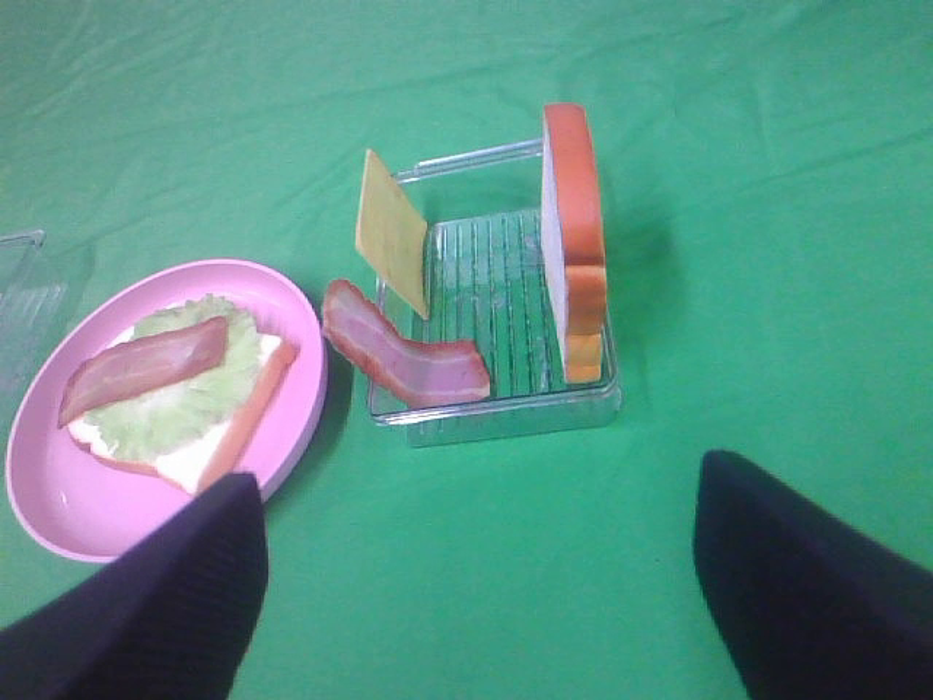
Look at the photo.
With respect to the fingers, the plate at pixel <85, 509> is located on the left.
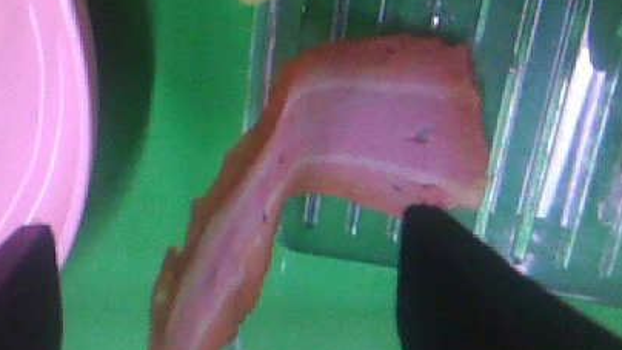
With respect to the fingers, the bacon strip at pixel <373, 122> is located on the right.
